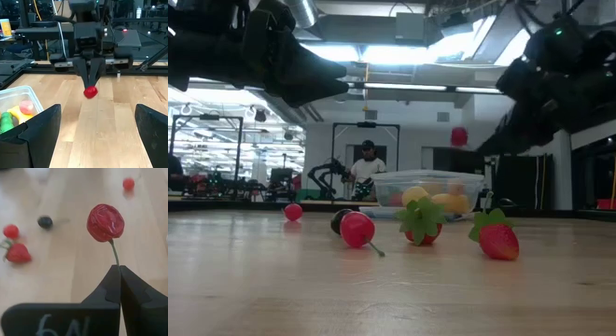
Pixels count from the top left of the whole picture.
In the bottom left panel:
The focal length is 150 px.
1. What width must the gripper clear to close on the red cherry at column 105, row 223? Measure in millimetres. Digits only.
25
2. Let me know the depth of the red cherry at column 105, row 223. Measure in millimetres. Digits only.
101
